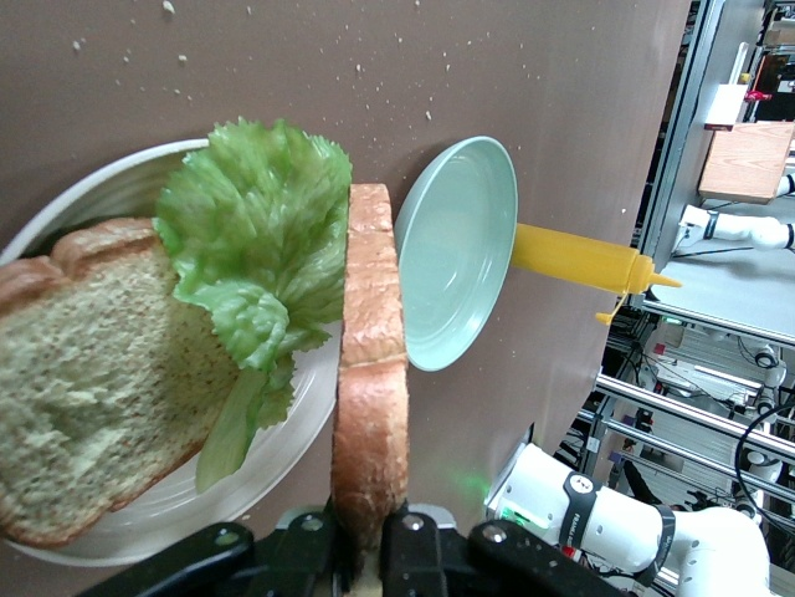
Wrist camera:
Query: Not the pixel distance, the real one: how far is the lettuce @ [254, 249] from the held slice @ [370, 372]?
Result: 10.7 cm
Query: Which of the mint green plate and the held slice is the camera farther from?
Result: the mint green plate
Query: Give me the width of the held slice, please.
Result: 1.8 cm
